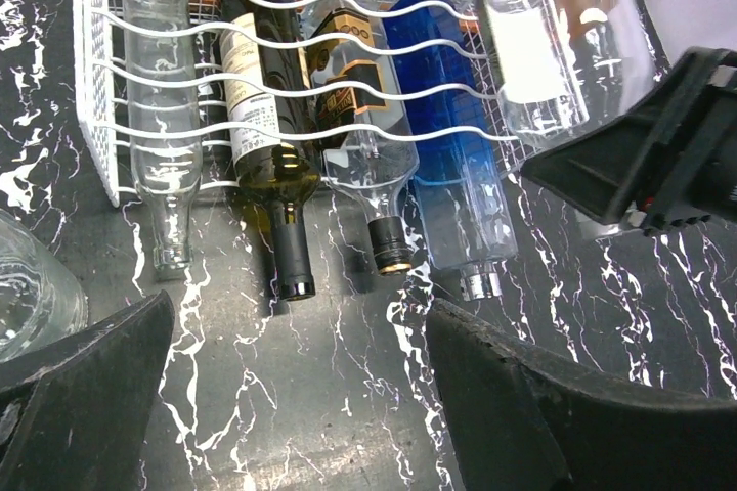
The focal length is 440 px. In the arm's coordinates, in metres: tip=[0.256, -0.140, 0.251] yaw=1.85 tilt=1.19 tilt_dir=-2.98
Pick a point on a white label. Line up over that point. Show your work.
White label: at (532, 71)
Going straight down, the gripper lands at: (219, 351)
Error right in the image ≈ 0.196 m
Error up in the image ≈ 0.190 m
Image right, in the arm's axes = (cos(yaw), sin(yaw)) = (cos(1.85), sin(1.85)) = (-0.276, 0.961)
Image up, in the arm's axes = (-sin(yaw), cos(yaw)) = (-0.961, -0.276)
Move = error right · image right + error up · image up = 0.196 · (-0.276, 0.961) + 0.190 · (-0.961, -0.276) = (-0.237, 0.136) m
Target = tip + move = (0.256, -0.140) + (-0.237, 0.136) = (0.019, -0.004) m
Length of the move = √((-0.237)² + 0.136²) = 0.273 m
Already lined up (within 0.02 m)? 0.273 ≥ 0.02, so no
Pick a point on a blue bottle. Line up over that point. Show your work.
Blue bottle: at (457, 183)
Going straight down, the gripper lands at: (219, 351)
Error right in the image ≈ 0.194 m
Error up in the image ≈ 0.145 m
Image right, in the arm's axes = (cos(yaw), sin(yaw)) = (cos(1.85), sin(1.85)) = (-0.276, 0.961)
Image up, in the arm's axes = (-sin(yaw), cos(yaw)) = (-0.961, -0.276)
Move = error right · image right + error up · image up = 0.194 · (-0.276, 0.961) + 0.145 · (-0.961, -0.276) = (-0.193, 0.146) m
Target = tip + move = (0.256, -0.140) + (-0.193, 0.146) = (0.063, 0.006) m
Length of the move = √((-0.193)² + 0.146²) = 0.242 m
Already lined up (within 0.02 m)? 0.242 ≥ 0.02, so no
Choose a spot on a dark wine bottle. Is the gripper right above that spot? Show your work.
Dark wine bottle: at (276, 164)
Going straight down, the gripper lands at: (219, 351)
Error right in the image ≈ 0.030 m
Error up in the image ≈ 0.141 m
Image right, in the arm's axes = (cos(yaw), sin(yaw)) = (cos(1.85), sin(1.85)) = (-0.276, 0.961)
Image up, in the arm's axes = (-sin(yaw), cos(yaw)) = (-0.961, -0.276)
Move = error right · image right + error up · image up = 0.030 · (-0.276, 0.961) + 0.141 · (-0.961, -0.276) = (-0.144, -0.010) m
Target = tip + move = (0.256, -0.140) + (-0.144, -0.010) = (0.112, -0.150) m
Length of the move = √((-0.144)² + (-0.010)²) = 0.144 m
Lined up (within 0.02 m)? 0.144 ≥ 0.02, so no
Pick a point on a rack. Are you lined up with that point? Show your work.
Rack: at (98, 67)
Going straight down, the gripper lands at: (219, 351)
Error right in the image ≈ -0.098 m
Error up in the image ≈ 0.165 m
Image right, in the arm's axes = (cos(yaw), sin(yaw)) = (cos(1.85), sin(1.85)) = (-0.276, 0.961)
Image up, in the arm's axes = (-sin(yaw), cos(yaw)) = (-0.961, -0.276)
Move = error right · image right + error up · image up = -0.098 · (-0.276, 0.961) + 0.165 · (-0.961, -0.276) = (-0.132, -0.140) m
Target = tip + move = (0.256, -0.140) + (-0.132, -0.140) = (0.124, -0.280) m
Length of the move = √((-0.132)² + (-0.140)²) = 0.192 m
Lined up (within 0.02 m)? 0.192 ≥ 0.02, so no
